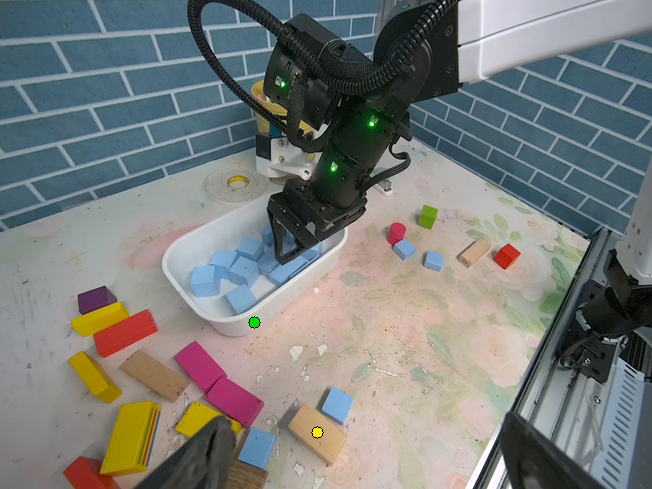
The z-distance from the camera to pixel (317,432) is 12 inches.
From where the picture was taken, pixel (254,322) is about 14 inches away.
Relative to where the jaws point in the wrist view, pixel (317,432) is 8 inches down.
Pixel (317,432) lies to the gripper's left.
